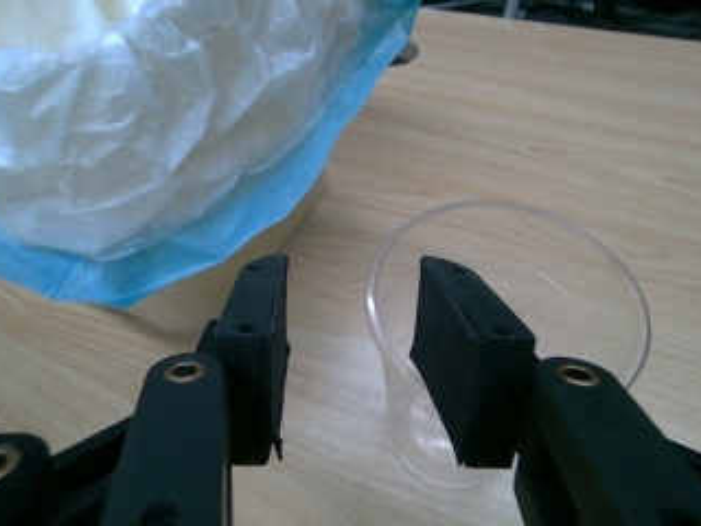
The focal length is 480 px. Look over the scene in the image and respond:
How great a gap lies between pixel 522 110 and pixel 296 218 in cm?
18.5

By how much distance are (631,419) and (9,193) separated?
0.147 m

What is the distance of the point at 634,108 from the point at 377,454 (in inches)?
11.52

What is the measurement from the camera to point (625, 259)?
0.255 metres

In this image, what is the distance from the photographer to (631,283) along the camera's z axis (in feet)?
0.782

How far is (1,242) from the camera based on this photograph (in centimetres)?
14.8

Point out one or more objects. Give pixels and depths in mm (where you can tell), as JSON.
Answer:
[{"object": "clear plastic cup", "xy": [548, 272]}, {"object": "white-and-blue plastic bag", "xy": [99, 132], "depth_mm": 116}]

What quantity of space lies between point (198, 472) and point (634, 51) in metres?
0.445

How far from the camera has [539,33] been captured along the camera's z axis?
1.330 feet

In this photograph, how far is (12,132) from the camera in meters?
0.111

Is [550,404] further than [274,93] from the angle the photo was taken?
No

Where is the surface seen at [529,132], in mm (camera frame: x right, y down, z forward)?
(116, -86, 322)

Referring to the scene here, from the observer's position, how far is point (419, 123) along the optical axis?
33.2 cm

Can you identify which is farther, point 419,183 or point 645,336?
point 419,183

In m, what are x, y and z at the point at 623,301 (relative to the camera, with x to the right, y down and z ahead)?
(0.130, 0.018, 0.238)

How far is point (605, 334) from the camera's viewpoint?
8.92 inches

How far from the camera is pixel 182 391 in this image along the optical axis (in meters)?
0.064

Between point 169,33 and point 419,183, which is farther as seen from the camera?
point 419,183
